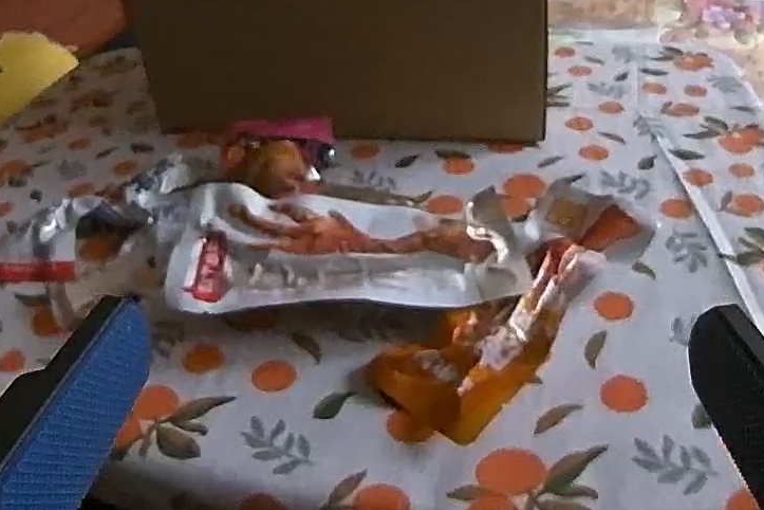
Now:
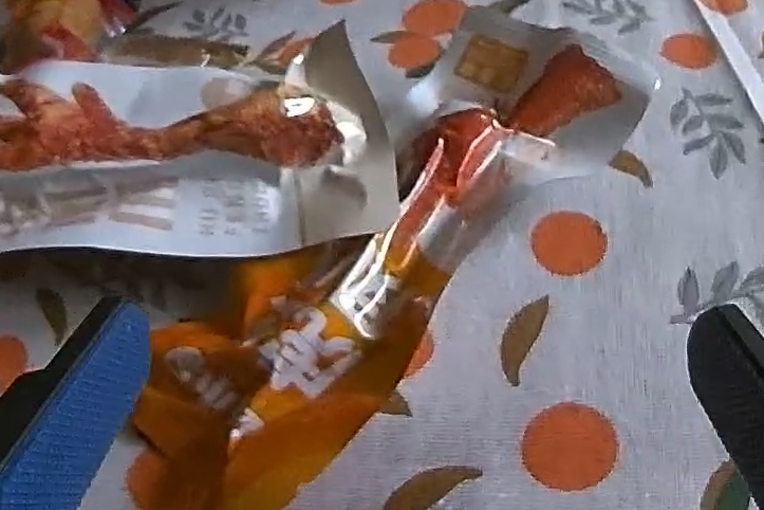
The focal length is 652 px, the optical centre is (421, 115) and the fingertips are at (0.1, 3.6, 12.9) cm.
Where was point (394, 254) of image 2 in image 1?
[531, 305]
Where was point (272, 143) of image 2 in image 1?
[463, 250]
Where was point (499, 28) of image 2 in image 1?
[570, 194]
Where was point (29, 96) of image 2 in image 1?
[300, 214]
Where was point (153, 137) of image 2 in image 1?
[393, 242]
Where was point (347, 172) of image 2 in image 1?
[500, 267]
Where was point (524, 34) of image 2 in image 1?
[584, 198]
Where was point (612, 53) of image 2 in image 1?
[634, 208]
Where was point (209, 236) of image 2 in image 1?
[429, 296]
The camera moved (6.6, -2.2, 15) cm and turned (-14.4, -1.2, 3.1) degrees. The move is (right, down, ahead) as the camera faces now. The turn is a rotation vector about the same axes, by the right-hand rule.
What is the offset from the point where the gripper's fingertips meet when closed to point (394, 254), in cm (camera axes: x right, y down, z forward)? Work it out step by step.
Same point in image 1: (531, 305)
Lens distortion: small
With the camera's turn undone = (531, 305) rotated by (14.4, 1.2, -3.1) degrees = (546, 130)
Disparity in x = 546 - 394 = 152 px
Pixels from centre = 546 - 421 = 125 px
Depth = (focal length * move right - pixels from centre * move ahead) / disparity = (652 * 6.6 - 125 * 15) / 152 = (4303.2 - 1875) / 152 = 2428.2 / 152 = 16.0 cm
Right of the camera = (x - centre x) * depth / focal length = (394 - 421) * 16.0 / 652 = -0.7 cm
Down from the camera = (y - centre y) * depth / focal length = (254 - 115) * 16.0 / 652 = 3.4 cm
From the fingertips = (right, down, depth) - fingertips = (-0.7, 3.4, 16.0) - (0.1, 3.6, 12.9) = (-0.8, -0.2, 3.1) cm
Between the fingers? no
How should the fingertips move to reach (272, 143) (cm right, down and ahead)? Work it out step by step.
Same point in image 1: (463, 250)
Lens distortion: small
With the camera's turn undone = (463, 250) rotated by (14.4, 1.2, -3.1) degrees = (479, 82)
Disparity in x = 479 - 272 = 207 px
Pixels from centre = 479 - 421 = 58 px
Depth = (focal length * move right - pixels from centre * move ahead) / disparity = (652 * 6.6 - 58 * 15) / 207 = (4303.2 - 870) / 207 = 3433.2 / 207 = 16.6 cm
Right of the camera = (x - centre x) * depth / focal length = (272 - 421) * 16.6 / 652 = -3.8 cm
Down from the camera = (y - centre y) * depth / focal length = (143 - 115) * 16.6 / 652 = 0.7 cm
From the fingertips = (right, down, depth) - fingertips = (-3.8, 0.7, 16.6) - (0.1, 3.6, 12.9) = (-3.9, -2.9, 3.7) cm
Between the fingers? no
